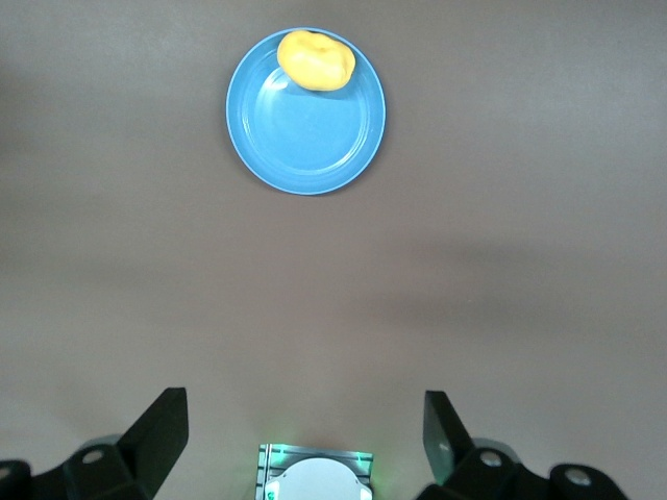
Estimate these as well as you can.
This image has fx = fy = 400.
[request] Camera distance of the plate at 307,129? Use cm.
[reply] Roughly 52.6 centimetres from the viewpoint.
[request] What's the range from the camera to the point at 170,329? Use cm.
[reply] That's 61.7 centimetres.
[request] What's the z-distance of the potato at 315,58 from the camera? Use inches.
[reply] Approximately 17.9 inches.
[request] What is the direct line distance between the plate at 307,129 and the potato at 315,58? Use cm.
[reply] Around 9.3 centimetres.
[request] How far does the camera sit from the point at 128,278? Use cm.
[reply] 59.2 centimetres, roughly.
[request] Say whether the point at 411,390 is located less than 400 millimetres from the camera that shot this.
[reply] Nope
